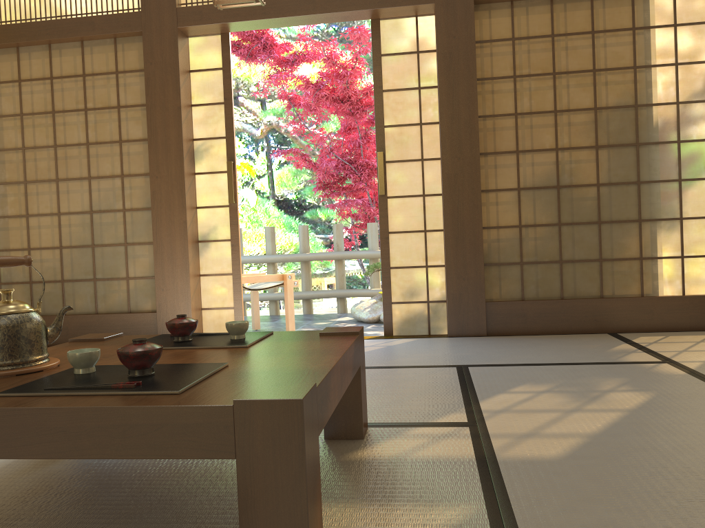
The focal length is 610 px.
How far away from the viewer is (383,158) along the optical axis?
14.0ft

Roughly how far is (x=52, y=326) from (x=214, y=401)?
751mm

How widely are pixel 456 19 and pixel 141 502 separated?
3550 millimetres

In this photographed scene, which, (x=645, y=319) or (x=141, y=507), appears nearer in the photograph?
(x=141, y=507)

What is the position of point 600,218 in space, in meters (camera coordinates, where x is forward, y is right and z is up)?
(4.03, 1.63, 0.30)

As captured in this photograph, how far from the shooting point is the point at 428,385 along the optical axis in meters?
2.69

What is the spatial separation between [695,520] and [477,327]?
2763mm

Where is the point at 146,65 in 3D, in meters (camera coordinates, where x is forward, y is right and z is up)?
(4.30, -1.45, 1.40)

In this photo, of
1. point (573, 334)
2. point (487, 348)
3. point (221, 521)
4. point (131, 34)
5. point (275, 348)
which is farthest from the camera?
point (131, 34)

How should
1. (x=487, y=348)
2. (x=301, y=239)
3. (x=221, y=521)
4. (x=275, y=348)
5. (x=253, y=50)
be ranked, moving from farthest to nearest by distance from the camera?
(x=253, y=50) → (x=301, y=239) → (x=487, y=348) → (x=275, y=348) → (x=221, y=521)

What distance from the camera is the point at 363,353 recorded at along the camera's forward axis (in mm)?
2058

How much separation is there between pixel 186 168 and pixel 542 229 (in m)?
2.50

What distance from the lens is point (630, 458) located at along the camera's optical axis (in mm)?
1690

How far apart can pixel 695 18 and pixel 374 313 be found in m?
3.47

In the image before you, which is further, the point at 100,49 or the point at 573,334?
the point at 100,49

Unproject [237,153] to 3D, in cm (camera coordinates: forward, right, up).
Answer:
(1032, -195, 187)

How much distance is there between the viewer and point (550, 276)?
409 cm

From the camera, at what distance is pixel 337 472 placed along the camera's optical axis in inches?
66.2

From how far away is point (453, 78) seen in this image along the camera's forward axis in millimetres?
4037

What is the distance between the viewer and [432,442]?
1.90m

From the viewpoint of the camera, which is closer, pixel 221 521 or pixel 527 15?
pixel 221 521

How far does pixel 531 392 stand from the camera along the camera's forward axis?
247 cm

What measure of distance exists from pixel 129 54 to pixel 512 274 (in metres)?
3.14
